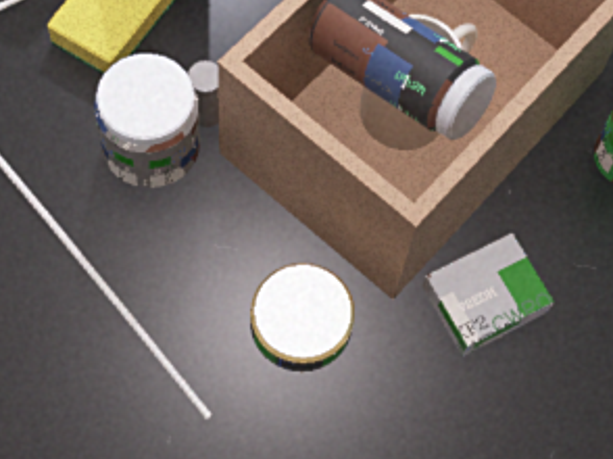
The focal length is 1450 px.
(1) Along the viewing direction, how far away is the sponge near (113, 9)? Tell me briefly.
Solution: 1.28m from the camera.
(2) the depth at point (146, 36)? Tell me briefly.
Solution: Approximately 1.31m.
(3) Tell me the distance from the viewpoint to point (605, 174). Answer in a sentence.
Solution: The depth is 1.27m.
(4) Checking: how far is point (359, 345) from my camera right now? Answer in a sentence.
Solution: Point (359, 345) sits about 1.21m away.
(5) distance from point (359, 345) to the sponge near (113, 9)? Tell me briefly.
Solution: 0.37m or so.
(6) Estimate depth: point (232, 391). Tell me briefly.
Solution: Around 1.19m.
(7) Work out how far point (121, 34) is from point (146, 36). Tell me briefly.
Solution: approx 0.04m
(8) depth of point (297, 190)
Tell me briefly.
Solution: 1.20m or so.
